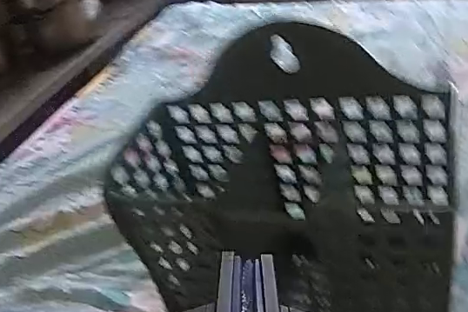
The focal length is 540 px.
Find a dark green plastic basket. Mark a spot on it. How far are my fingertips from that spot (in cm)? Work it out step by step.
Where the fingertips would meet: pixel (249, 286), depth ≈ 12.9 cm
Dark green plastic basket: pixel (304, 153), depth ≈ 30.1 cm
Forward = object depth − fingertip depth = 30.1 − 12.9 = 17.2 cm
Right of the fingertips ≈ 3.2 cm
Down from the fingertips ≈ -2.9 cm
Distance = √(forward² + right² + down²) = √(17.2² + 3.2² + (-2.9)²) = 17.7 cm
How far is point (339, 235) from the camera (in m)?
0.23
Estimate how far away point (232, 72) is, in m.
0.29
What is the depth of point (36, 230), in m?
0.43
